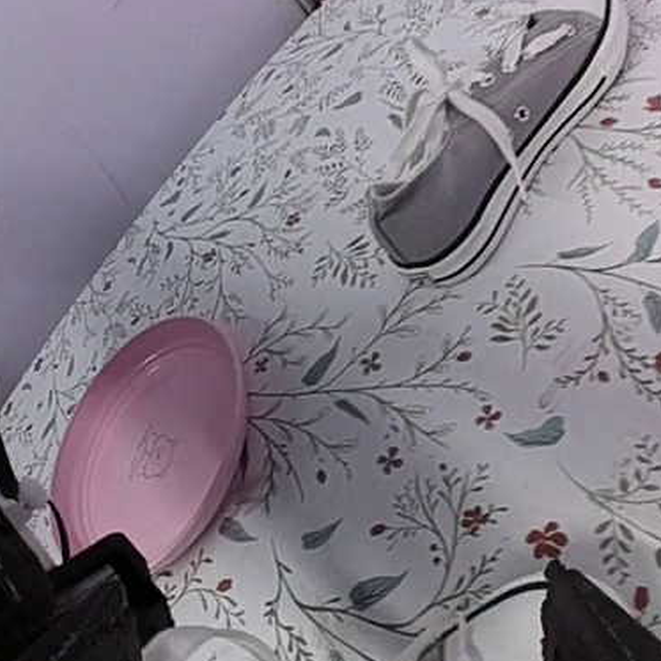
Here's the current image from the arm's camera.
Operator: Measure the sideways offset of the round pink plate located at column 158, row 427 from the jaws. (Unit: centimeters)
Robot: 12.3 centimeters left.
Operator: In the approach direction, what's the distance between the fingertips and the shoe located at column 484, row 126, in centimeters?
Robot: 25.2 centimeters.
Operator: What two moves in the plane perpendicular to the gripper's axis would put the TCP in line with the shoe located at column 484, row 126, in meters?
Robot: 0.081 meters right and 0.041 meters up.
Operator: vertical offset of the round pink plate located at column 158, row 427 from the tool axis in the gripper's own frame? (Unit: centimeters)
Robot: 16.9 centimeters down.
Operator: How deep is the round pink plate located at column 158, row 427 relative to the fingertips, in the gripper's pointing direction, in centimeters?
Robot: 27.2 centimeters.
